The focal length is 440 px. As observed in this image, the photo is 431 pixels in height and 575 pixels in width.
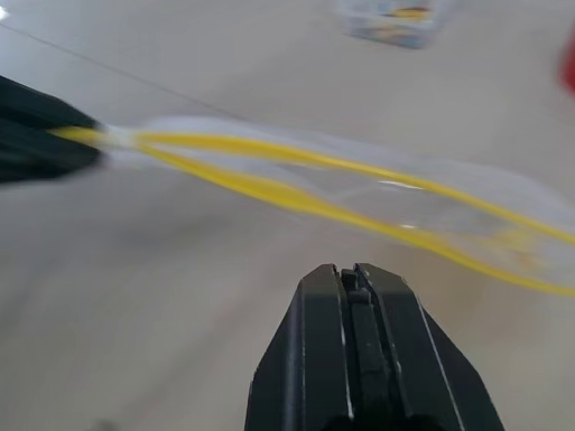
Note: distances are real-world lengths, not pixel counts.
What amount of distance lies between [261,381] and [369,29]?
43.5 cm

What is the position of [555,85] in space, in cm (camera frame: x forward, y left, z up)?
(35.2, -21.7, 10.6)

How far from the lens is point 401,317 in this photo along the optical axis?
0.069 meters

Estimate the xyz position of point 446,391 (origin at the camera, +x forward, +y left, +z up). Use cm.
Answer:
(5.9, -2.2, -2.4)

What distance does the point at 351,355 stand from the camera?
0.065 m

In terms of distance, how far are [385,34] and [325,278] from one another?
1.310ft

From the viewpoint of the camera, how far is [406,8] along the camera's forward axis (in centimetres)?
44.2

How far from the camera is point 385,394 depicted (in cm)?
6.0

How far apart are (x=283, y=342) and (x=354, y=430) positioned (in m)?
0.018

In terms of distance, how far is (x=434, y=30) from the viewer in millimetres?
422

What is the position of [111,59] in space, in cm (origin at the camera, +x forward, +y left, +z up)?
(42.7, 16.8, 14.8)

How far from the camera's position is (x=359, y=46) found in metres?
0.414

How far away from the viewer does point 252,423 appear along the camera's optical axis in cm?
5.8

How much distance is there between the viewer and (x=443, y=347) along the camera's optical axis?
2.57 inches

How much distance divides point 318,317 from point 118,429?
0.472 ft

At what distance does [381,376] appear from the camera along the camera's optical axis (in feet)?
0.202
